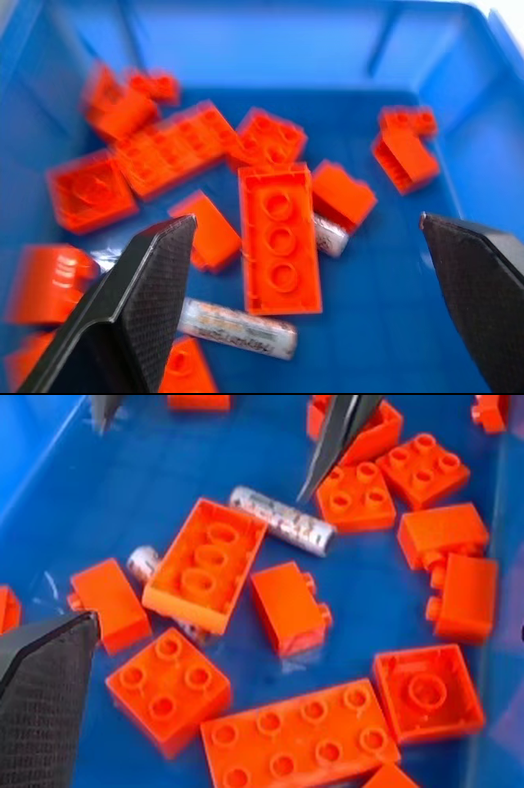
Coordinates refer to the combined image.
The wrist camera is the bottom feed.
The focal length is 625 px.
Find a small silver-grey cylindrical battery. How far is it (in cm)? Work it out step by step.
Pixel: (285, 522)
Edge pixels: (230, 497), (328, 542)
Size in pixels = √((328 - 230)² + (542 - 497)²) = 108 px
True size ≈ 4.6 cm
Depth = focal length × true size / size in pixels = 625 × 4.6 / 108 = 26.6 cm
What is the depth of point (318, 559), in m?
0.252
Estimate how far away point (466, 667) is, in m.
0.213
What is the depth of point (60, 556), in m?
0.255
